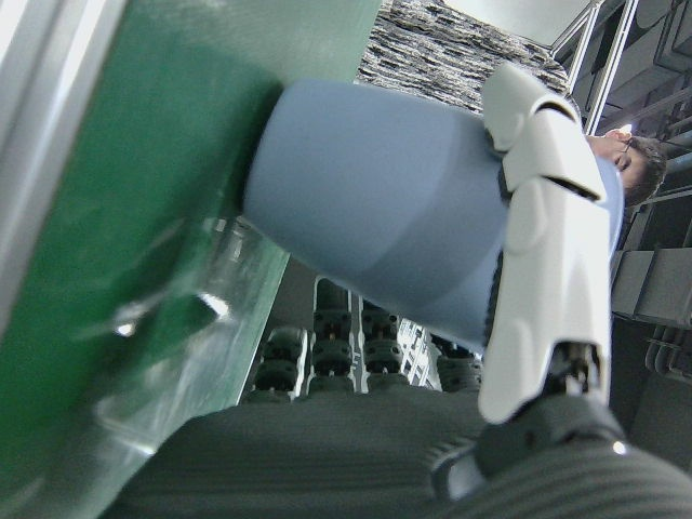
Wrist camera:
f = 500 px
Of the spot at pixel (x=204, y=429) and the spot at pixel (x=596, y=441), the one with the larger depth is the spot at pixel (x=204, y=429).
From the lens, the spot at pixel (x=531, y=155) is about 102 mm away.
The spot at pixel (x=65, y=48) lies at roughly 62 mm from the camera.
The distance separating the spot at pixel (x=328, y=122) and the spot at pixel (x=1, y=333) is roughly 102 mm.
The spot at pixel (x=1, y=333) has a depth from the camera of 68 mm.
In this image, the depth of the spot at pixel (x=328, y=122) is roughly 147 mm.
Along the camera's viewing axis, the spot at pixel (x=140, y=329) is 118 mm out.
